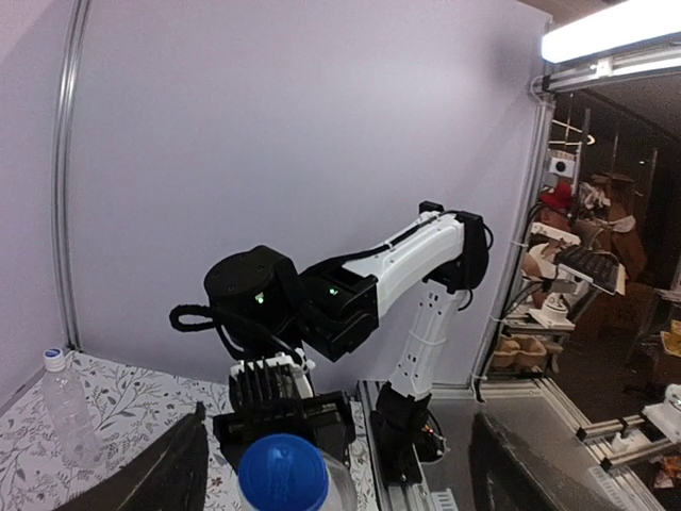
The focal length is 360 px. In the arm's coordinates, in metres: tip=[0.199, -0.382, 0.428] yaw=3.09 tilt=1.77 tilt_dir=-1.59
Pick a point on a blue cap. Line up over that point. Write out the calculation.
Blue cap: at (282, 468)
Spot straight below the gripper: (327, 485)
Offset right in the image ≈ -0.015 m
Offset up in the image ≈ 0.003 m
Image right, in the arm's axes = (cos(yaw), sin(yaw)) = (cos(3.09), sin(3.09)) = (-0.999, 0.052)
Image up, in the arm's axes = (-sin(yaw), cos(yaw)) = (-0.052, -0.999)
Move = offset right · image right + offset up · image up = -0.015 · (-0.999, 0.052) + 0.003 · (-0.052, -0.999) = (0.015, -0.004) m
New position = tip + move = (0.199, -0.382) + (0.015, -0.004) = (0.214, -0.386) m
Length of the move = √(0.015² + (-0.004)²) = 0.016 m
Lined up before the move (within 0.02 m)? 0.016 < 0.02, so yes
